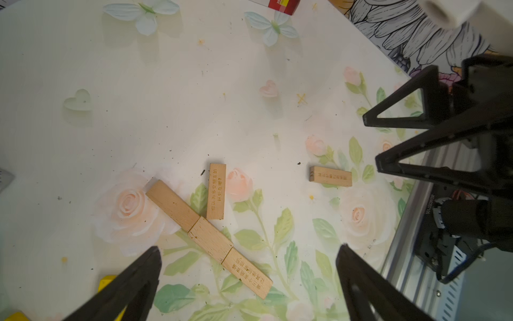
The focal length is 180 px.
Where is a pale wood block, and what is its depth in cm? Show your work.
Position in the image: (161, 194)
Edge pixels: (152, 186), (194, 225)
Size in pixels = sqrt((194 - 152)**2 + (225 - 186)**2) = 57 px
Physical size ~ 7.5 cm
Distance from the camera = focal length * physical size / size in pixels = 180 * 7.5 / 57 = 23.7 cm
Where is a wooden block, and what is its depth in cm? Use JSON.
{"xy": [218, 168], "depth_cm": 27.1}
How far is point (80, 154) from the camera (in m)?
0.246
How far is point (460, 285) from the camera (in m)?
0.338
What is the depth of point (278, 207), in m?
0.293
